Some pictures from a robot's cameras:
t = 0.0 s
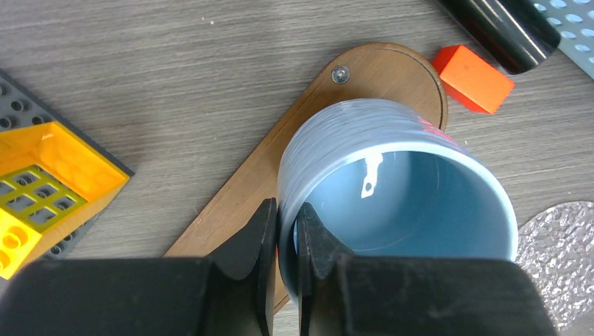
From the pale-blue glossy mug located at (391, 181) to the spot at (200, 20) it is 16.9 cm.
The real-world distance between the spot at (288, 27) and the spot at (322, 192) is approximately 12.1 cm.
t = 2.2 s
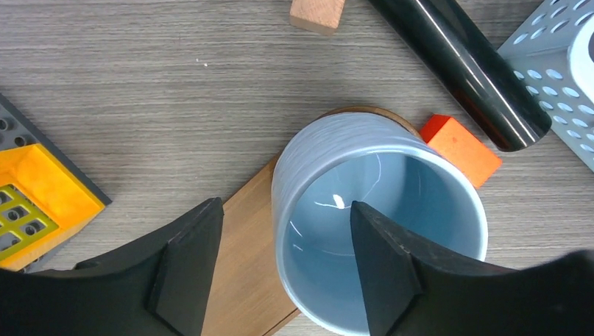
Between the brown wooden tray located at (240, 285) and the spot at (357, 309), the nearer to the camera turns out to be the spot at (357, 309).
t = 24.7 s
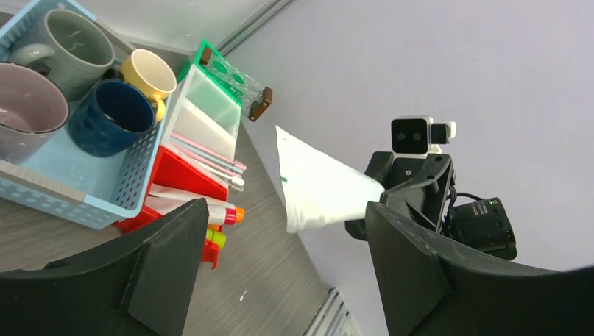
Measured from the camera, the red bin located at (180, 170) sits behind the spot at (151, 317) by 41.5 cm.
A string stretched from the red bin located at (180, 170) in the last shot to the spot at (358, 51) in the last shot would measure 50.1 cm.
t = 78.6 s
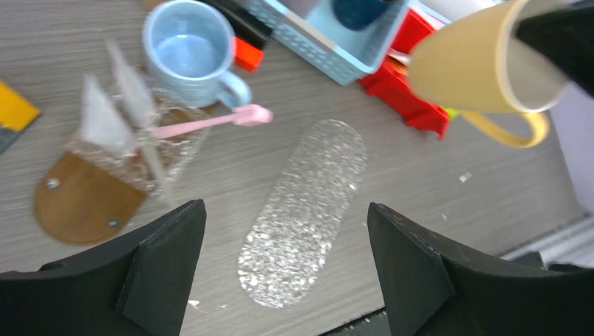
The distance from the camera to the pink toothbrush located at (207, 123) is 30.9 cm.
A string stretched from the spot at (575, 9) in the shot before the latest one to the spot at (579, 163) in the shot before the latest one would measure 28.5 cm.
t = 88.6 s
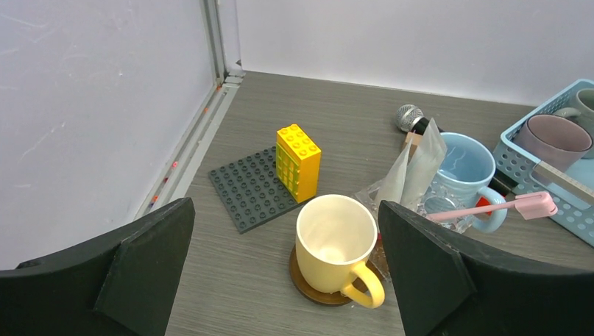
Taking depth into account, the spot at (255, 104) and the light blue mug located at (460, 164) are 39.6 cm apart.
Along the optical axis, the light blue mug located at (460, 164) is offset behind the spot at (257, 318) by 8.4 cm.
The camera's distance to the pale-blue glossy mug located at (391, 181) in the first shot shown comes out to 19.1 cm.
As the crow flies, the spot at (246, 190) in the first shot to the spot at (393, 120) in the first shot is 12.5 cm.
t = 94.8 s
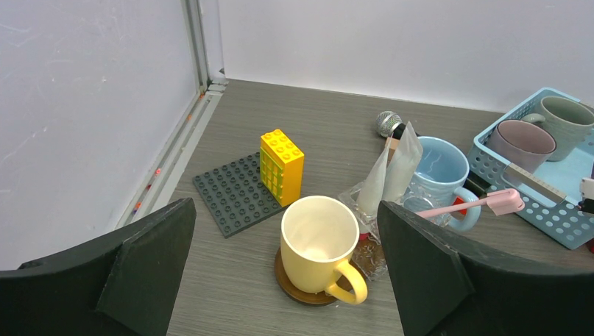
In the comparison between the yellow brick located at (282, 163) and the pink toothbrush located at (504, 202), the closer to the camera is the pink toothbrush.
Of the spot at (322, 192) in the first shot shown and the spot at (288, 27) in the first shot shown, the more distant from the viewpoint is the spot at (288, 27) in the first shot shown.
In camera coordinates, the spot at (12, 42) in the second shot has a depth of 21.6 cm.
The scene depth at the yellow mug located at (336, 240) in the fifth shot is 39.0 cm.
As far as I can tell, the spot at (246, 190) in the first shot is 22.9 cm from the camera.
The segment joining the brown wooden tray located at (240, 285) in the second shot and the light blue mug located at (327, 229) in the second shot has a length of 7.8 cm.
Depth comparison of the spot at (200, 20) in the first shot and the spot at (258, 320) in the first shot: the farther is the spot at (200, 20) in the first shot.
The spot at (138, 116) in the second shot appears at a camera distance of 22.9 cm.
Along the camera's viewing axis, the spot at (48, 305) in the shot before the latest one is 6.0 cm out.
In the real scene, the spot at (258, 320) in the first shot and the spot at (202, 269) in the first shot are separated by 3.6 cm, point to point.
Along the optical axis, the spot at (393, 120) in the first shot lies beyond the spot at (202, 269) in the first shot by 10.2 cm.
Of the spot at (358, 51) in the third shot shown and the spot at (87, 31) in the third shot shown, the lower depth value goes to the spot at (87, 31) in the third shot shown.
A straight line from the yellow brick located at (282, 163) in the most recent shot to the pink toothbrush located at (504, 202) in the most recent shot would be 25.4 cm long.
